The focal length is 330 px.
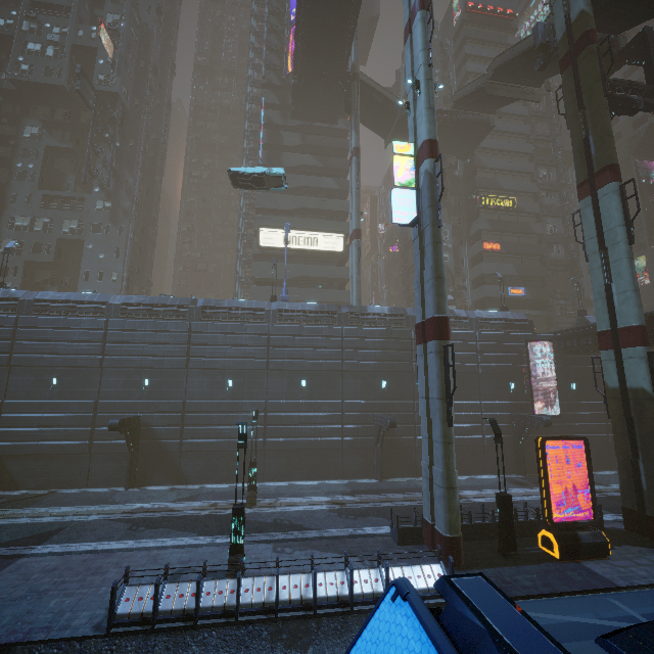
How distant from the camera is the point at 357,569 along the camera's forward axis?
37.7 ft

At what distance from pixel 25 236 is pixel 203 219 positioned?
117ft

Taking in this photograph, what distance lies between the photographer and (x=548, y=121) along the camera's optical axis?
178ft

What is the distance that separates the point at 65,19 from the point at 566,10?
179ft

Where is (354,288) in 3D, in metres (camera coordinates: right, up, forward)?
(2.57, 3.64, 31.05)

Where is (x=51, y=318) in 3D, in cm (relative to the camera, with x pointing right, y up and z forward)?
(-2021, 64, 2400)

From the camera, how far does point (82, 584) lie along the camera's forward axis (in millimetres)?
11766

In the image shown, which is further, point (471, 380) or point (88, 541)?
point (471, 380)

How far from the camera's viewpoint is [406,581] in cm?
417

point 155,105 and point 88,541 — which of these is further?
point 155,105

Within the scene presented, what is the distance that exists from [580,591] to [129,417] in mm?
24534

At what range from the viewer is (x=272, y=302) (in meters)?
27.9

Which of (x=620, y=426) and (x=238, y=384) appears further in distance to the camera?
(x=238, y=384)

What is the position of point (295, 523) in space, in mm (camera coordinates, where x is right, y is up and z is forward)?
(-1628, -10274, 17078)

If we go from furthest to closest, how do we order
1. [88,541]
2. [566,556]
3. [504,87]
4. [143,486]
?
[504,87] → [143,486] → [88,541] → [566,556]

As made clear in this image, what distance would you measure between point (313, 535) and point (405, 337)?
16.8 metres

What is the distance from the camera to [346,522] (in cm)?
1725

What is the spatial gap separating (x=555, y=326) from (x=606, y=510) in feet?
93.3

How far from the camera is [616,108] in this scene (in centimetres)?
2027

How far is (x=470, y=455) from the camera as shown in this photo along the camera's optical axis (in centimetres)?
2705

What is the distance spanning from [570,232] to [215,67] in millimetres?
79783

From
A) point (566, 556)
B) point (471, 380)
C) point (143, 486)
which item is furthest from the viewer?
point (471, 380)

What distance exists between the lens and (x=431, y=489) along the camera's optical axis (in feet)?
47.7
